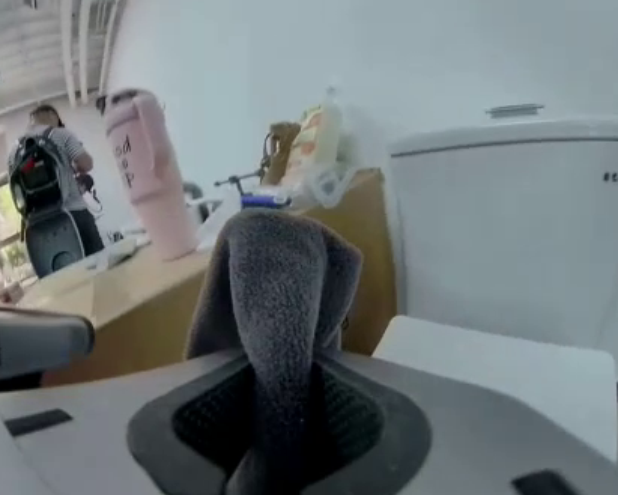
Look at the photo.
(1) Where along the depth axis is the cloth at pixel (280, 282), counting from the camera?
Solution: about 9.7 cm
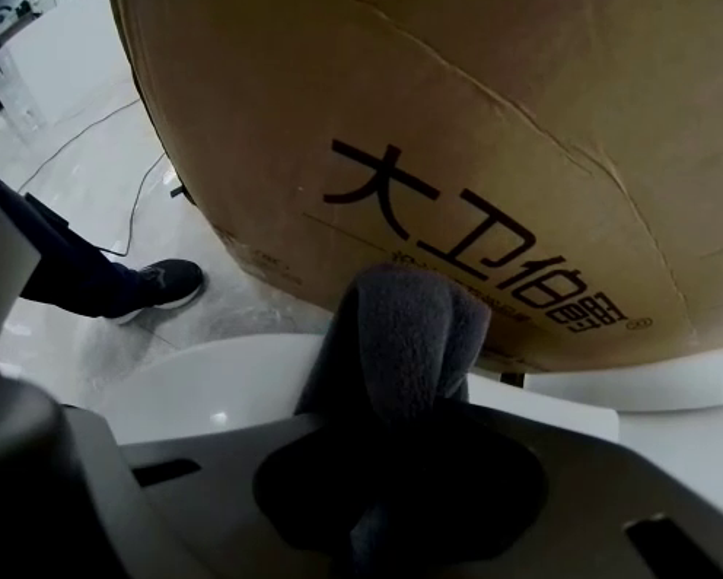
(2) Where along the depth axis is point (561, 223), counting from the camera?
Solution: about 10.8 cm
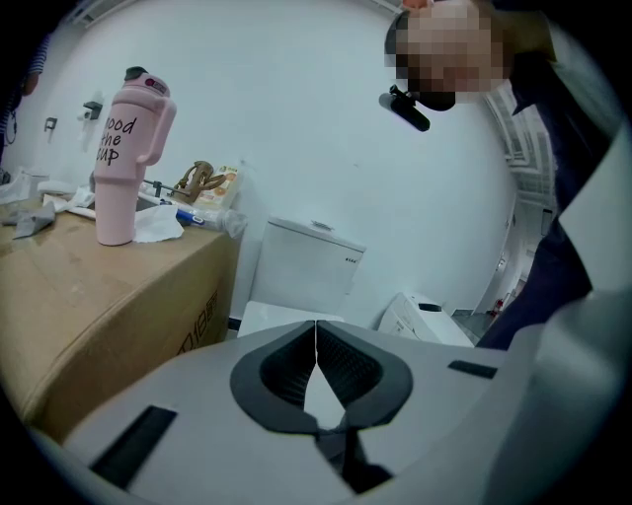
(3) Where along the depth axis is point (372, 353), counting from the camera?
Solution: about 6.2 cm
